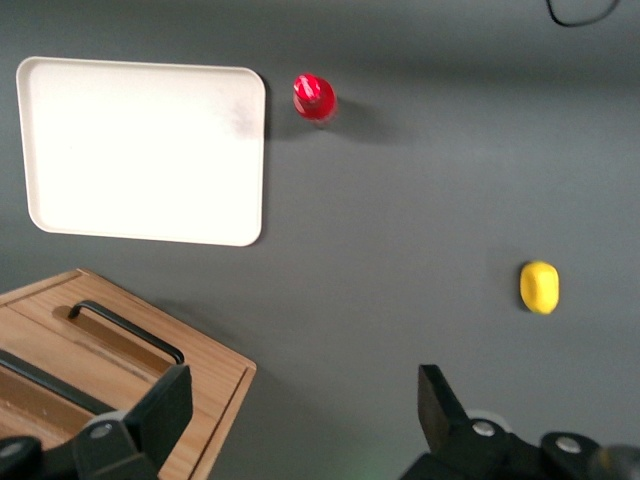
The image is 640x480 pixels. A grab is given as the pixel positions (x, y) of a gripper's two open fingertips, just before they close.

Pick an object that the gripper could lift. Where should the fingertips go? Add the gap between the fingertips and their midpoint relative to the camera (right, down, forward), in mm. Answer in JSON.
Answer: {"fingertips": [[512, 288], [560, 283]], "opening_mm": 74, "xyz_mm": [331, 71, 597]}

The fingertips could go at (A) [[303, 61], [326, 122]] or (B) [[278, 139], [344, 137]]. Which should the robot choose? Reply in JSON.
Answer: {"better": "A", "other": "misses"}

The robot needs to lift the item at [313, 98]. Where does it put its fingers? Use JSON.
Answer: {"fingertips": [[295, 63], [329, 123]]}

